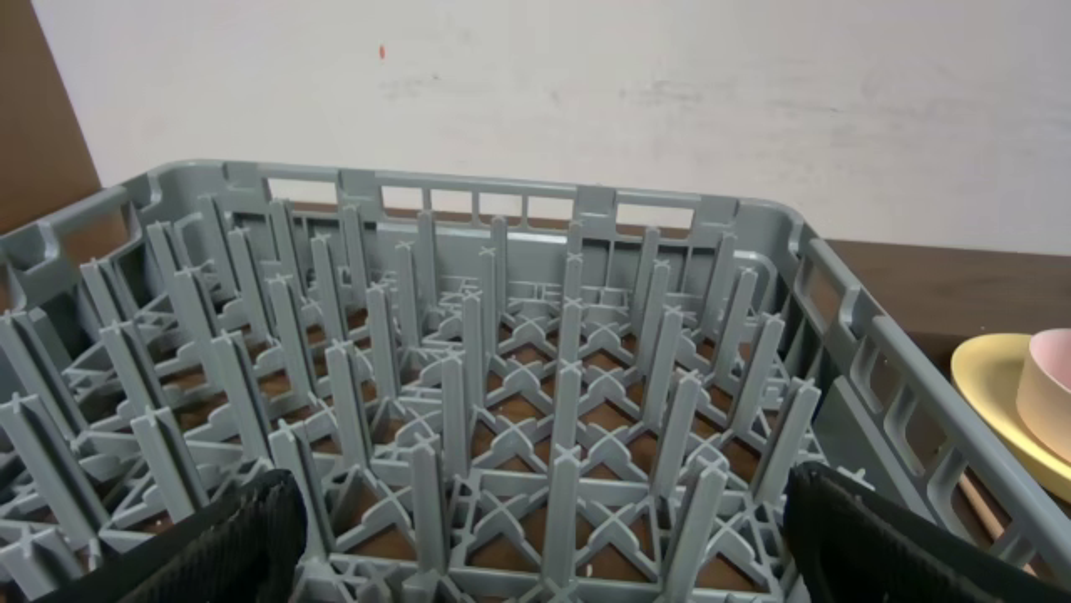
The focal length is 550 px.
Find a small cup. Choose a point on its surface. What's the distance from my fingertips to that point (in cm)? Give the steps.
Where the fingertips would meet: at (533, 496), depth ≈ 9.5 cm
Small cup: at (1043, 399), depth ≈ 32.8 cm
Ahead = object depth - fingertip depth = 32.8 - 9.5 = 23.3 cm
Right of the fingertips ≈ 30.8 cm
Down from the fingertips ≈ 2.5 cm
Total distance = √(ahead² + right² + down²) = √(23.3² + 30.8² + 2.5²) = 38.7 cm
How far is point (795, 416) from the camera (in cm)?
24.2
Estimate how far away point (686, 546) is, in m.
0.21
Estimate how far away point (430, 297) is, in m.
0.42
